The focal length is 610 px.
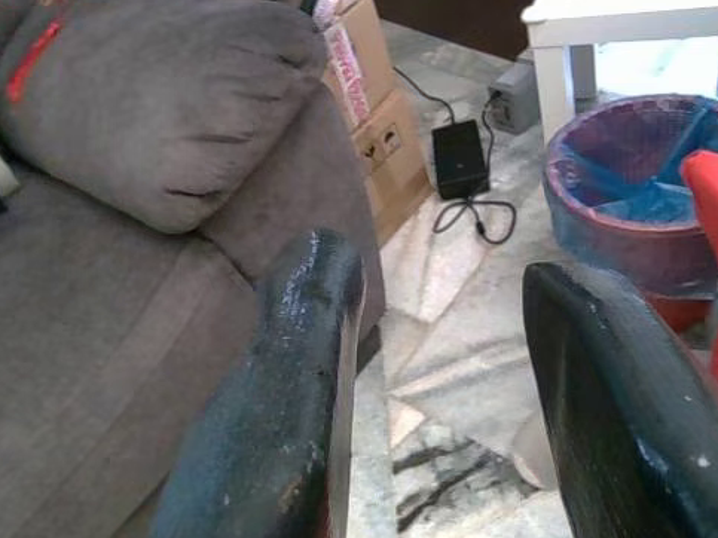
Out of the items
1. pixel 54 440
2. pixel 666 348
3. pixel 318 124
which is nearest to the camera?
pixel 666 348

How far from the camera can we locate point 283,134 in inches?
25.21

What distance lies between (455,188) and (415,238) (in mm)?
126

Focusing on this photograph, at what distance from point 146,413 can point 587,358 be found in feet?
2.032

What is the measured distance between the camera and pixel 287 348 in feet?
0.220

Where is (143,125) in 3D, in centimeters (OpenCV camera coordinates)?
(-20.7, -13.9, 59.3)

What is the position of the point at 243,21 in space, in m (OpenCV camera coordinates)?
(-0.117, -0.251, 0.612)

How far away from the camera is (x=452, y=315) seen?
0.984m

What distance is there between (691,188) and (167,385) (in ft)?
1.685

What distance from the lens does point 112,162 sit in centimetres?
61.7

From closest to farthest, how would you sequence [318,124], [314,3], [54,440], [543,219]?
[54,440], [318,124], [314,3], [543,219]

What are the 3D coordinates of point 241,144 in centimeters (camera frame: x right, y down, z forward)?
(-11.3, -12.1, 59.1)

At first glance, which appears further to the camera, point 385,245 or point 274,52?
point 385,245

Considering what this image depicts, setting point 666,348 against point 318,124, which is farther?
point 318,124

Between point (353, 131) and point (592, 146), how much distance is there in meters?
0.383

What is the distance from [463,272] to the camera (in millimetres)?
1038

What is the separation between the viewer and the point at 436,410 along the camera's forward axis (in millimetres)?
881

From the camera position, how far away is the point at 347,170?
2.478 ft

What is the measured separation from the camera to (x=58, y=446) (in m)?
0.578

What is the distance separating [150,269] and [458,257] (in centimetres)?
57.9

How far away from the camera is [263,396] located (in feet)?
0.203

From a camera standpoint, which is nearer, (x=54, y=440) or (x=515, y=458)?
(x=54, y=440)

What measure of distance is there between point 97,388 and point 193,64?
32.3 cm
